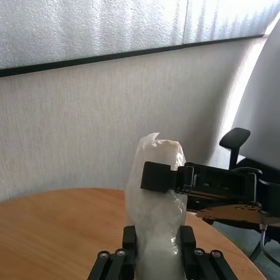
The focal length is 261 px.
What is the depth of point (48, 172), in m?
0.573
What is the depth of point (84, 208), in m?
0.502
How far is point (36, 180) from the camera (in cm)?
55.5
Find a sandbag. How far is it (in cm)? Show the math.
Pixel: (158, 218)
Edges: (126, 207), (185, 207)
Apparent size = 185 − 126 = 59 px
True size ≈ 3.9 cm
Distance = focal length × true size ÷ apparent size = 261 × 3.9 ÷ 59 = 17.3 cm
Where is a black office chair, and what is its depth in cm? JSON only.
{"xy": [235, 142], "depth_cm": 111.7}
